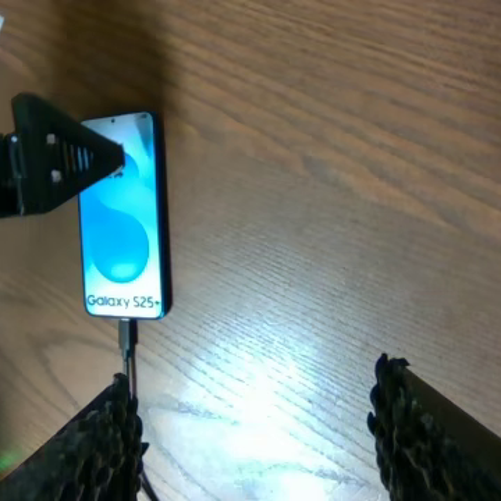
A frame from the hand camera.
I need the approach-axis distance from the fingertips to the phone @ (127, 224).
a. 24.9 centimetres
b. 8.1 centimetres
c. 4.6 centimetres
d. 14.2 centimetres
a
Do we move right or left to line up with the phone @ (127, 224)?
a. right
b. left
b
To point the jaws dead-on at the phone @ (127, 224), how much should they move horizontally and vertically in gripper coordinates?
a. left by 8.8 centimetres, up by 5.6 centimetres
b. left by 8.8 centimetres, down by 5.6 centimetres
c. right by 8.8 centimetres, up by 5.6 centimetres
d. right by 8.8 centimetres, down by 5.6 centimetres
b
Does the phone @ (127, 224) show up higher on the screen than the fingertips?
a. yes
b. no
a
